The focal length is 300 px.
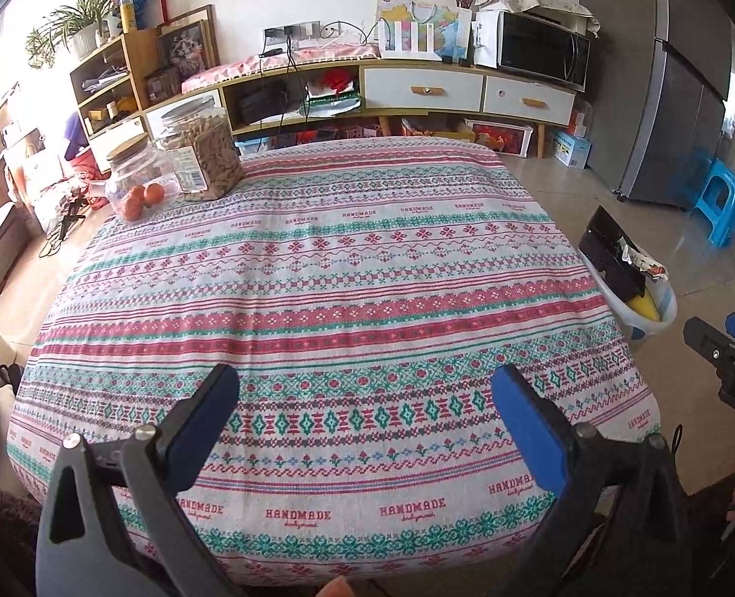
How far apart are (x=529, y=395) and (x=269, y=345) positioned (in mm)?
207

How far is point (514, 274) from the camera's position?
11.11 inches

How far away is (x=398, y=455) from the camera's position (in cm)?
18.1

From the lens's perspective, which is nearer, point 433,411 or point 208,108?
point 433,411

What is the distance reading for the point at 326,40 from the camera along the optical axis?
89.8cm

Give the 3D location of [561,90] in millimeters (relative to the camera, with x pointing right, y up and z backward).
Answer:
(859, 894, -875)

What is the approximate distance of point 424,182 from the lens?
15.74 inches

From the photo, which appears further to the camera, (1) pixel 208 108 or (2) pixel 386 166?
(2) pixel 386 166

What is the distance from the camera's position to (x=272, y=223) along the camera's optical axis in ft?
1.146

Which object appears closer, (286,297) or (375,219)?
(286,297)

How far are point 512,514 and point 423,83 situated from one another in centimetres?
122.9

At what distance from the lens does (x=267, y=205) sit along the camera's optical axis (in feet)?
1.218

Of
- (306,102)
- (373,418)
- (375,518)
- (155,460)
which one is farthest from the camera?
(306,102)

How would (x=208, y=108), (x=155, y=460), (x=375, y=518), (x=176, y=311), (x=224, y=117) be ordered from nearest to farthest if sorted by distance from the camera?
1. (x=155, y=460)
2. (x=375, y=518)
3. (x=176, y=311)
4. (x=208, y=108)
5. (x=224, y=117)

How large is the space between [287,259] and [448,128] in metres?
1.209

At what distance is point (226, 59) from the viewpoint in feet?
3.074

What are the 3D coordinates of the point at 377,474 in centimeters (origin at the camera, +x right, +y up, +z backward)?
(0.7, -11.5, -17.3)

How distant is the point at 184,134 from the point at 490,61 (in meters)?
1.150

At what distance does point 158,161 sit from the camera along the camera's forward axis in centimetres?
36.6

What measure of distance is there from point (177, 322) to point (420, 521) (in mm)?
268

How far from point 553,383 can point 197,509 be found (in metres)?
0.282

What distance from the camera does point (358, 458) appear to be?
181mm

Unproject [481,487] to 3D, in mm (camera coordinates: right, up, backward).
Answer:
(75, -125, -160)
